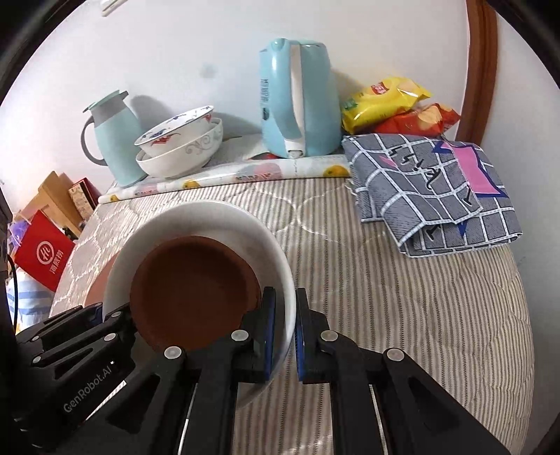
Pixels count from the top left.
Prompt: How far off is the spot at pixel (x=265, y=304) from whoever took this picture? Answer in cm.
Response: Close to 9.8 centimeters.

Prompt: Need depth of the spot at pixel (x=265, y=107) from the camera. Answer in cm.
Response: Its depth is about 30.4 centimeters.

Prompt: I need to know if the spot at pixel (x=464, y=185) is closer than 10 centimeters to the camera.
Response: No

Prompt: Determine the distance from the spot at pixel (x=410, y=212) to the spot at pixel (x=265, y=107). Answer in cm.
Response: roughly 26.9 centimeters

